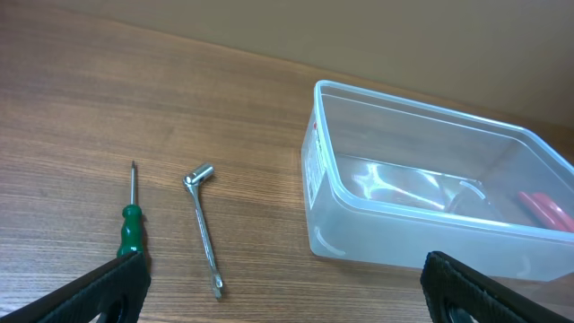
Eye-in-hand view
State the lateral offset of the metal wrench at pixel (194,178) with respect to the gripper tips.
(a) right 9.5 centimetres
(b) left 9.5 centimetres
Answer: b
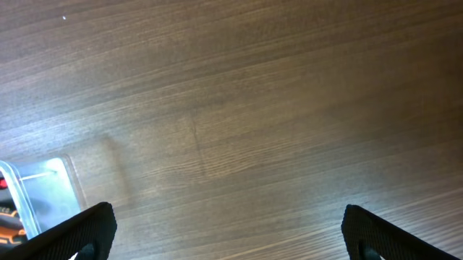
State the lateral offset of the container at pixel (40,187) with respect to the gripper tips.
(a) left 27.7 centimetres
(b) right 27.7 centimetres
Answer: a
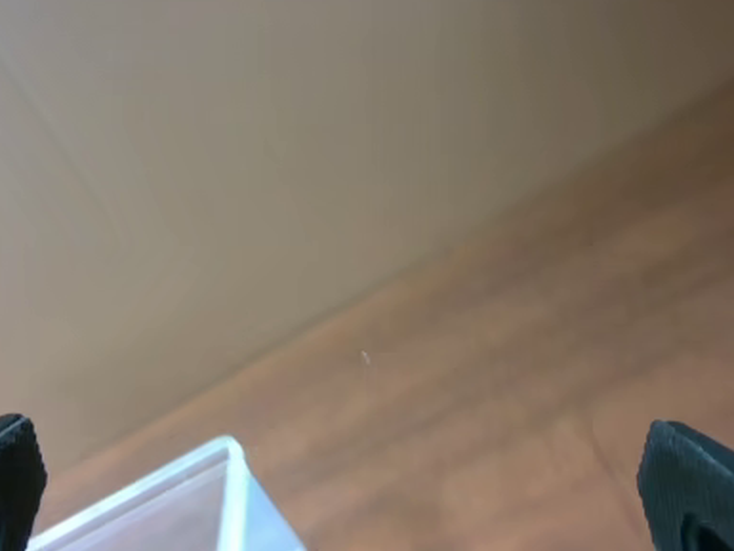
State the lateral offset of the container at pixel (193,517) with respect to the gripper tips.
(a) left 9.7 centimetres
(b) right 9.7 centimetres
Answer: a
